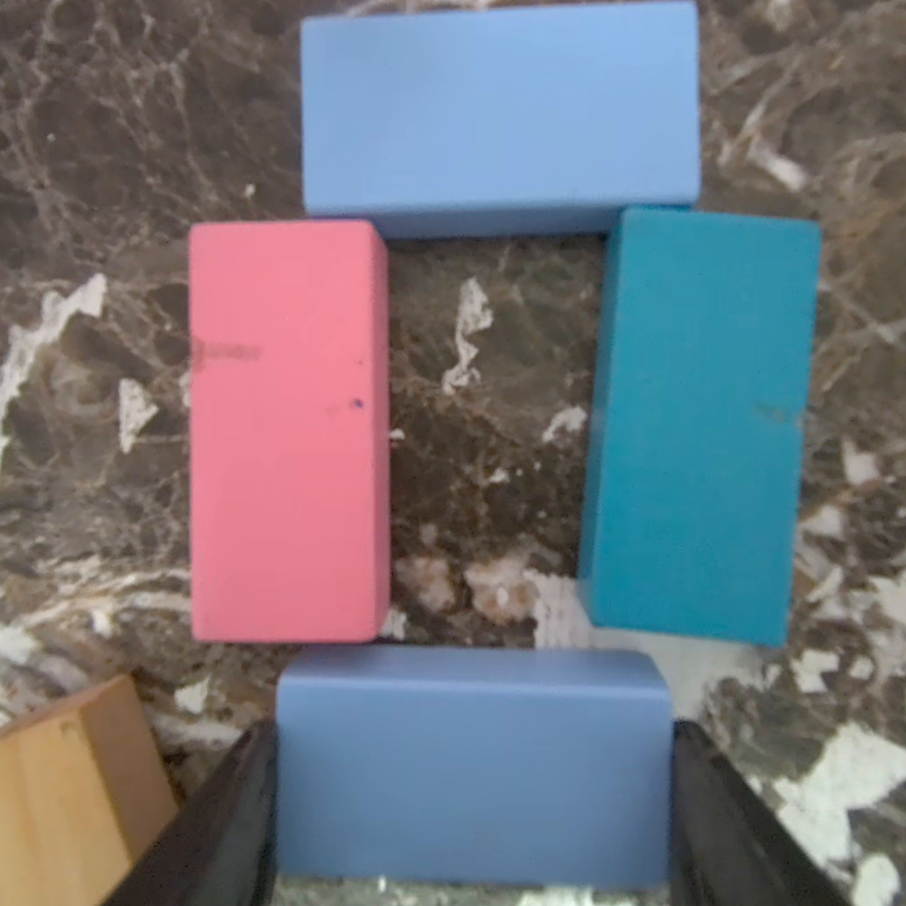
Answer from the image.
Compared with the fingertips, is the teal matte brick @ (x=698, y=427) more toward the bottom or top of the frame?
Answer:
top
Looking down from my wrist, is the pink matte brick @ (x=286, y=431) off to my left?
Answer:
yes
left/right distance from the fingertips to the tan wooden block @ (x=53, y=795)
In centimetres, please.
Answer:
6.6 to the left
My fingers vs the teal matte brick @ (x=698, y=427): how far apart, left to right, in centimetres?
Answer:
3.4 to the right
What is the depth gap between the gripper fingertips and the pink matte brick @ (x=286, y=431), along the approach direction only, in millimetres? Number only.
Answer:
17
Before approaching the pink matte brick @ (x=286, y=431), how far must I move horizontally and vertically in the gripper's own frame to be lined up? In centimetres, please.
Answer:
2.9 to the left, then 4.6 up
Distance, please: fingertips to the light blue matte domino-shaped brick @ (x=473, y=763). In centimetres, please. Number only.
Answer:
0.7
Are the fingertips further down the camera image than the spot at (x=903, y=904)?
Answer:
no
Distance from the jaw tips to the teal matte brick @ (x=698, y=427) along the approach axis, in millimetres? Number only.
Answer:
16
